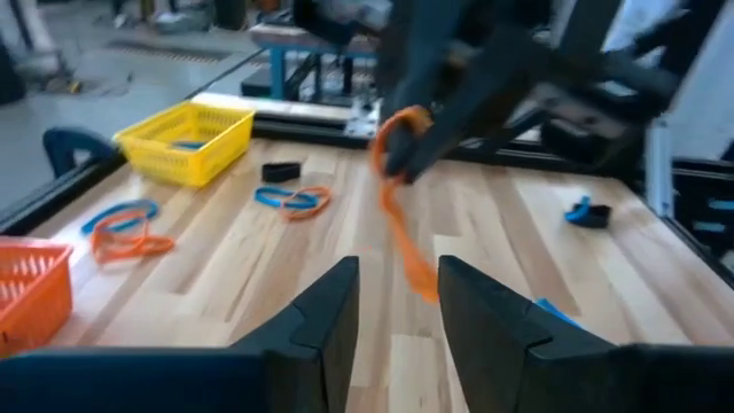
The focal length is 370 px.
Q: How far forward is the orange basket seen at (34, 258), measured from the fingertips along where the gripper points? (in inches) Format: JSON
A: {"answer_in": 6}
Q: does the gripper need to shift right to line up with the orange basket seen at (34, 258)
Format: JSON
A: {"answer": false}
